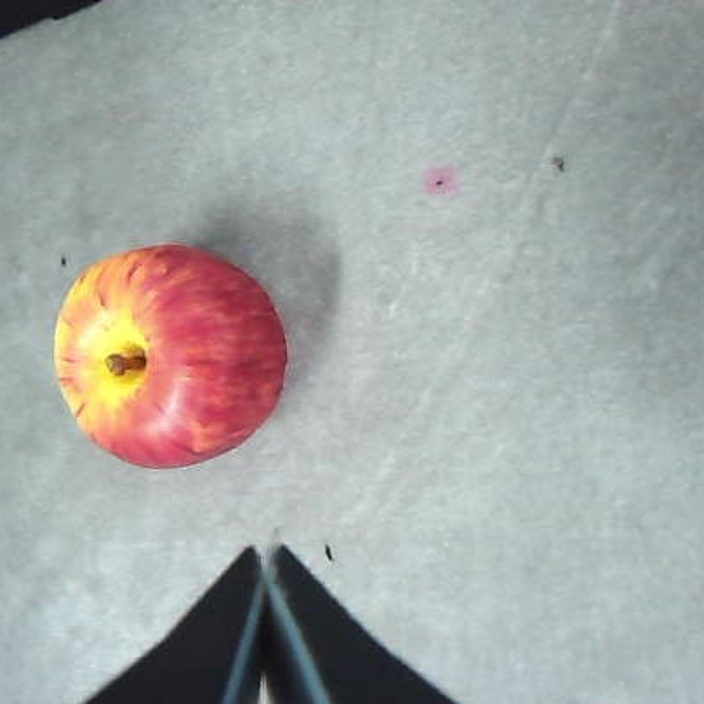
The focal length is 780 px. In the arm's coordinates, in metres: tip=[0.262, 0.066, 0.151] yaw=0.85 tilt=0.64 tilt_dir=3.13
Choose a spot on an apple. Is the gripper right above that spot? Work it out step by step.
Apple: pixel (171, 357)
Where the gripper would land: (450, 532)
Gap right in the picture ~ -0.068 m
Gap up in the picture ~ 0.052 m
Picture right, in the arm's axes = (cos(yaw), sin(yaw)) = (cos(0.85), sin(0.85)) = (0.660, 0.751)
Picture up, in the arm's axes = (-sin(yaw), cos(yaw)) = (-0.751, 0.660)
Move = gap right * picture right + gap up * picture up = -0.068 * (0.660, 0.751) + 0.052 * (-0.751, 0.660) = (-0.084, -0.017) m
Goal = tip + move = (0.262, 0.066) + (-0.084, -0.017) = (0.178, 0.049) m
Distance to move = sqrt((-0.084)**2 + (-0.017)**2) = 0.086 m
Lined up (within 0.02 m)? 0.086 >= 0.02, so no
